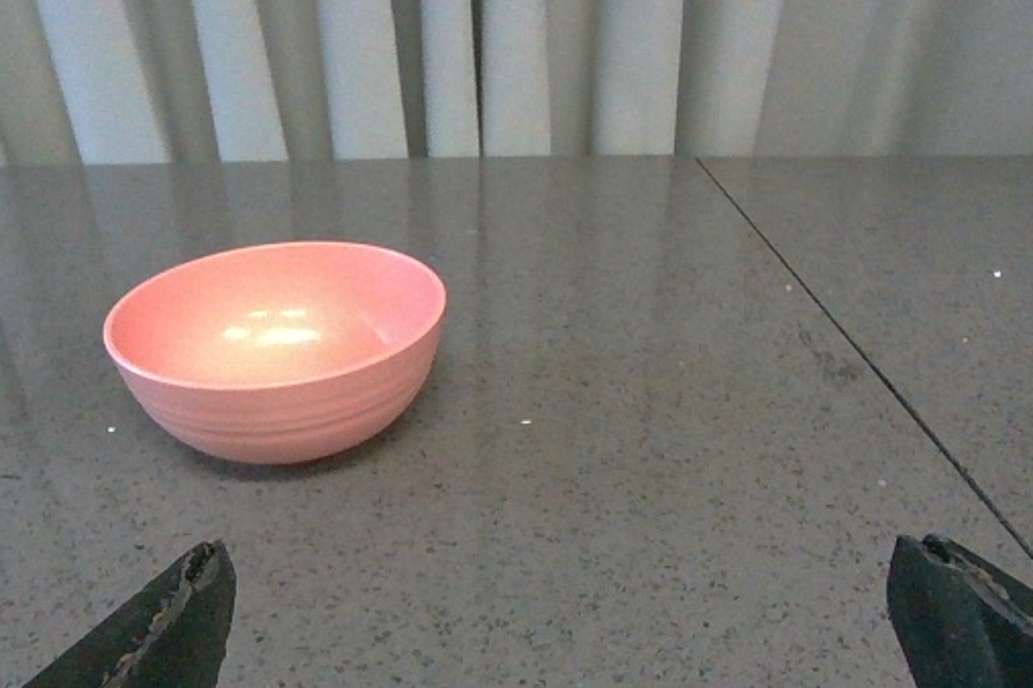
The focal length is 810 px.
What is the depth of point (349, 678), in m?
0.23
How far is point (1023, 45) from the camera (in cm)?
67.6
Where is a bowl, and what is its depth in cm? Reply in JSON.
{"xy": [274, 355], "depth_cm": 37.6}
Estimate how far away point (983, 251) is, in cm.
51.0
